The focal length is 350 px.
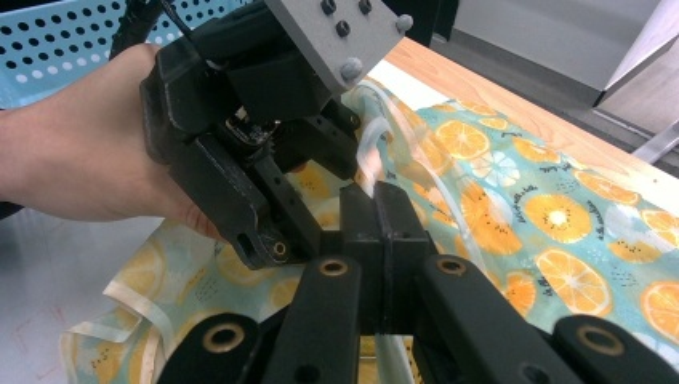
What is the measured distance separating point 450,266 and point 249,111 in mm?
91

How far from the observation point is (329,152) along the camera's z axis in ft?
0.598

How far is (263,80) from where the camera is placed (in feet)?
0.395

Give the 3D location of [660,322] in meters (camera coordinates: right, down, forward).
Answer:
(0.205, 0.084, 0.221)

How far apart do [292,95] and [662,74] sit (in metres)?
2.076

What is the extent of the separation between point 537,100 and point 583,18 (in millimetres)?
317

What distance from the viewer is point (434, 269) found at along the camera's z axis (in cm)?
7.4

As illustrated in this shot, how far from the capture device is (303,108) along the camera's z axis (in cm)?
12.7

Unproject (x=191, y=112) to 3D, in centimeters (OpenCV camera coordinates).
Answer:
(-5.1, -2.7, 11.9)

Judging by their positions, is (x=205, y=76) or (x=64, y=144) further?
(x=64, y=144)

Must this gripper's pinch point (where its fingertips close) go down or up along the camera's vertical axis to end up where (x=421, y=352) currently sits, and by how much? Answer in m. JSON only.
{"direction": "down", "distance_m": 0.029}

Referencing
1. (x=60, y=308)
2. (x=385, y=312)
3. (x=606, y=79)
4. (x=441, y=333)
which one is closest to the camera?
(x=441, y=333)

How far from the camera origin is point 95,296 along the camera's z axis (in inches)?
9.35

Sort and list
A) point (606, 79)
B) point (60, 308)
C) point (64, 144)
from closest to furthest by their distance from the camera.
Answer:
point (64, 144)
point (60, 308)
point (606, 79)

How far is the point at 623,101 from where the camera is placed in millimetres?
1414

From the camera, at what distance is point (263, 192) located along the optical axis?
137 millimetres

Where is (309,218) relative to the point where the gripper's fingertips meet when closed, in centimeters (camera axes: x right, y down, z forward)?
(-2.1, 0.5, 3.3)

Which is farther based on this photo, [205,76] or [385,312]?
[205,76]

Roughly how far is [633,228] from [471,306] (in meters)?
0.281

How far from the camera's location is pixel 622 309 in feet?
0.741

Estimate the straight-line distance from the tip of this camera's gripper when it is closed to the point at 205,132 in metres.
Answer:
0.064

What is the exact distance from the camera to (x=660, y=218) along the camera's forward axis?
0.269 m

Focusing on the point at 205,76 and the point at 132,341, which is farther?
the point at 132,341

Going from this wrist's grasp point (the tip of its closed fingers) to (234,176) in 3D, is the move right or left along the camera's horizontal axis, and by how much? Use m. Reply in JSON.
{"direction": "left", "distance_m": 0.046}

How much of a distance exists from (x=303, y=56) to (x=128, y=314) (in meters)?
0.193

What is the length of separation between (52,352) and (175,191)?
155mm

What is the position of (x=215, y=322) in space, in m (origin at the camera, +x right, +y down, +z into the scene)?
(-0.022, 0.024, 0.063)
